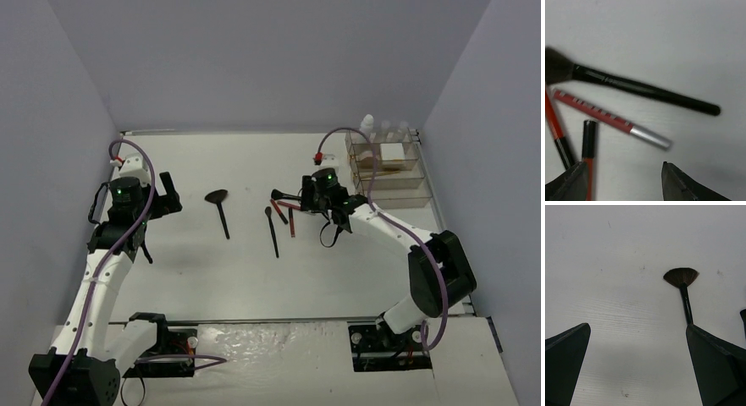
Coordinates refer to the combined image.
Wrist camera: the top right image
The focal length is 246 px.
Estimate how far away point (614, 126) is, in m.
0.243
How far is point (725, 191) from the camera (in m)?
0.234
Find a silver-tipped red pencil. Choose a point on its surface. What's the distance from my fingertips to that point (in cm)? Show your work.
Where the fingertips would meet: at (623, 167), depth ≈ 14.9 cm
Silver-tipped red pencil: at (608, 117), depth ≈ 24.3 cm
Ahead = object depth - fingertip depth = 24.3 - 14.9 = 9.4 cm
Right of the fingertips ≈ -1.5 cm
Down from the fingertips ≈ -3.5 cm
Distance = √(ahead² + right² + down²) = √(9.4² + (-1.5)² + (-3.5)²) = 10.1 cm
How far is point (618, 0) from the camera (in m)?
0.254
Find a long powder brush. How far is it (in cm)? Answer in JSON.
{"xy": [626, 87], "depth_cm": 24.2}
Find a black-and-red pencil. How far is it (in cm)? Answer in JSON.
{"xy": [589, 145], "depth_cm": 24.7}
